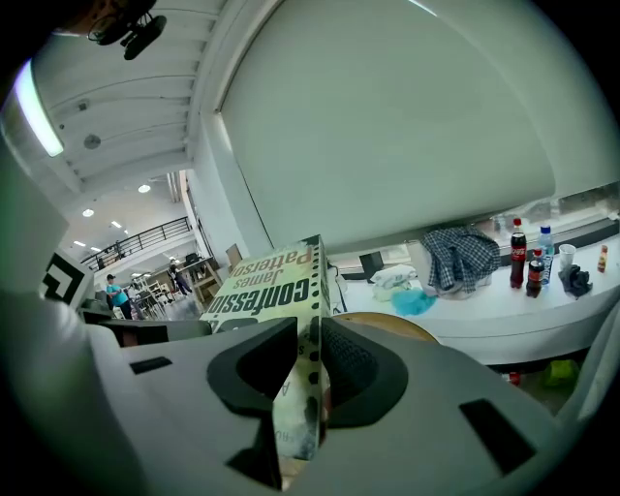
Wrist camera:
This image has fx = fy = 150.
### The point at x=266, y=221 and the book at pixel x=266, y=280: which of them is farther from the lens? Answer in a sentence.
My answer is the point at x=266, y=221.

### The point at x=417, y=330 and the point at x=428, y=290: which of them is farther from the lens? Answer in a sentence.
My answer is the point at x=428, y=290.

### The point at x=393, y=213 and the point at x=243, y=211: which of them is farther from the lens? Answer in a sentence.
My answer is the point at x=243, y=211.

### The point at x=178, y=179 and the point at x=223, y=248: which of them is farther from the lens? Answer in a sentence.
My answer is the point at x=178, y=179.

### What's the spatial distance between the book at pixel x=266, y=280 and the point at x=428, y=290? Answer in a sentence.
The distance is about 0.642 m.

